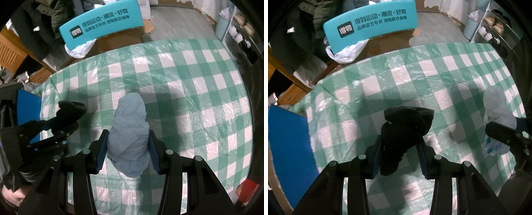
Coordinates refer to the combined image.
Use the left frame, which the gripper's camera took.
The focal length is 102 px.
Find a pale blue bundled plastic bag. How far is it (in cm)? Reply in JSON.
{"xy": [130, 131], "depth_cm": 9.7}
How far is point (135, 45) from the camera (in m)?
0.205
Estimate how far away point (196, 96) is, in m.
0.172
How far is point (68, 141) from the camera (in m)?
0.211
